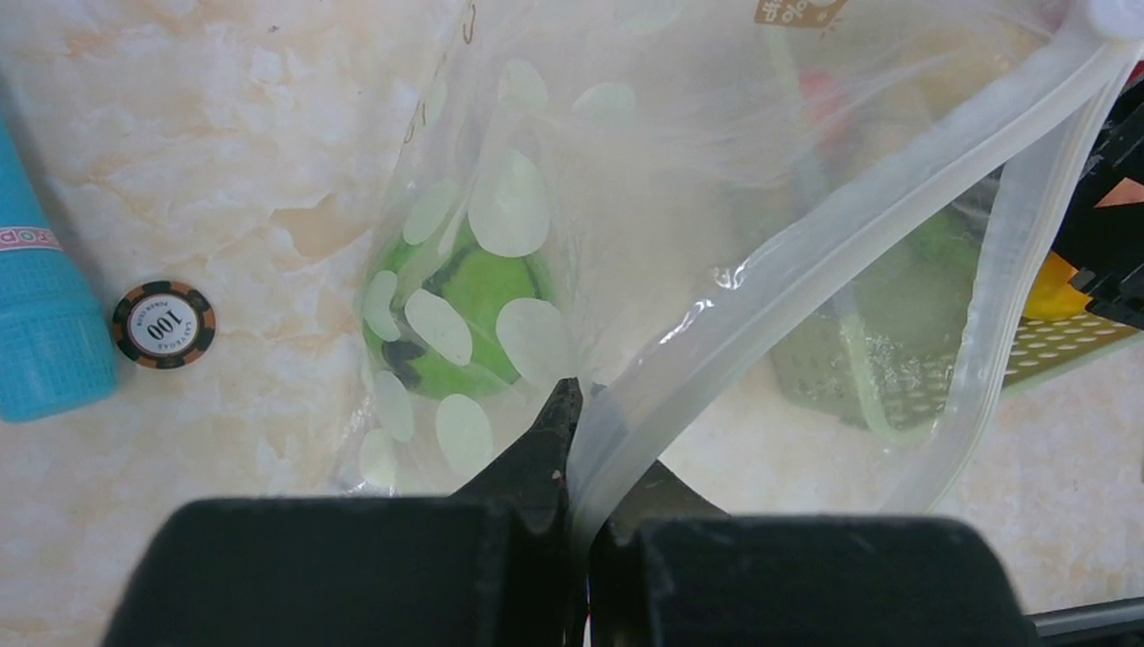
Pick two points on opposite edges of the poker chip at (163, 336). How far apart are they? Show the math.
True span: about 3.9 cm
Edges: (163, 281), (163, 368)
Apparent span = 368 - 281 = 87 px
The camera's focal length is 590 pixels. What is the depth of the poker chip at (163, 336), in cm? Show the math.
Distance = focal length * true span / apparent span = 590 * 3.9 / 87 = 26.4 cm
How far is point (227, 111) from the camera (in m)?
0.270
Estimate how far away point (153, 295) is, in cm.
25.9
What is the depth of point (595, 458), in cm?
9.3
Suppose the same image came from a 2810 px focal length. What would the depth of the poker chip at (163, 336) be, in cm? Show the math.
Distance = focal length * true span / apparent span = 2810 * 3.9 / 87 = 126.0 cm
